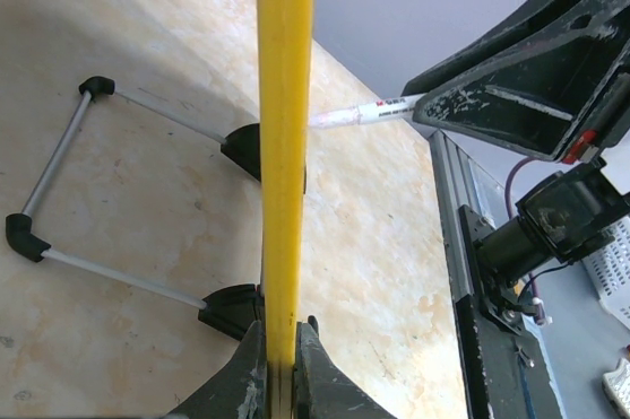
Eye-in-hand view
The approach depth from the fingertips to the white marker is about 137 millimeters.
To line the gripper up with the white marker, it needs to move 51 millimeters to the right.
